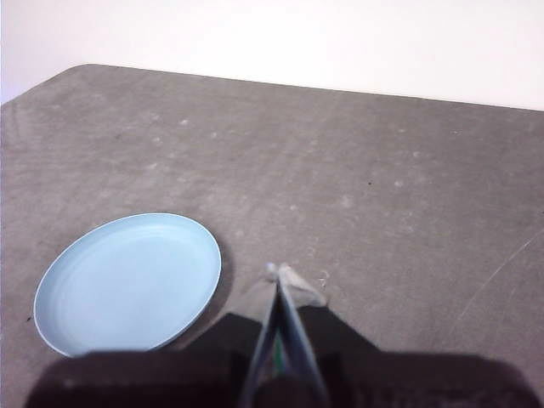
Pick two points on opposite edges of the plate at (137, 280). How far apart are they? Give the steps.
True size ≈ 19.2 cm
Edge pixels: (36, 290), (218, 275)
Size in the image = √((218 - 36)² + (290 - 275)²) = 183 px
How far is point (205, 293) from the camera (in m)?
0.423
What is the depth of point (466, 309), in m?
0.400
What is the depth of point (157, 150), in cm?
66.2
